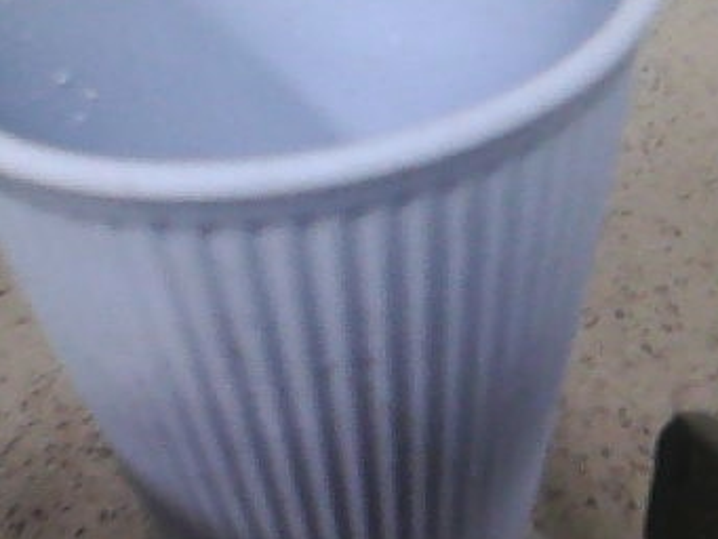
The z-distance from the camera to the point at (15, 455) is 8 inches.
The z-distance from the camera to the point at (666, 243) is 9 inches.
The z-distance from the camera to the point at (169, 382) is 4 inches.
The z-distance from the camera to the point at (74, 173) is 3 inches.
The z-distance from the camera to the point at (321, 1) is 6 inches.
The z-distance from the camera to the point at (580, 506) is 7 inches.
